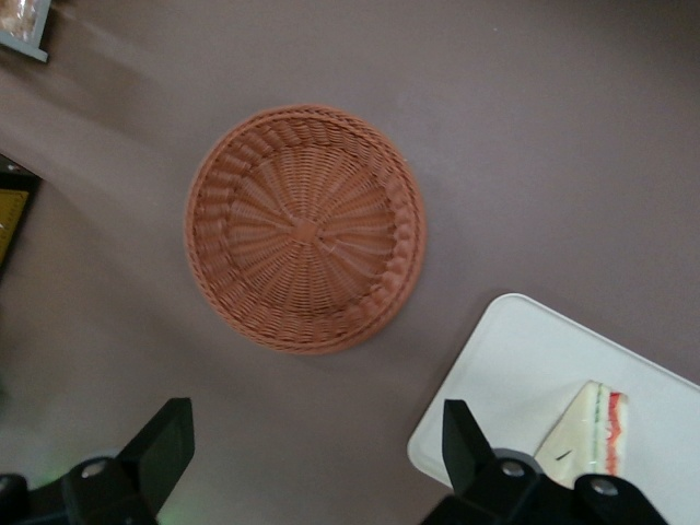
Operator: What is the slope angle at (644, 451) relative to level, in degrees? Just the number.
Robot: 1
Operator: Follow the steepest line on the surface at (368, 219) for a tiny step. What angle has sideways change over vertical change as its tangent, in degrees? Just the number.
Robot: 88
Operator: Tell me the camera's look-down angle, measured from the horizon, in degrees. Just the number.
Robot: 80
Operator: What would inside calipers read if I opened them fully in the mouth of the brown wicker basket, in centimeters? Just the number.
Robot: 27.4
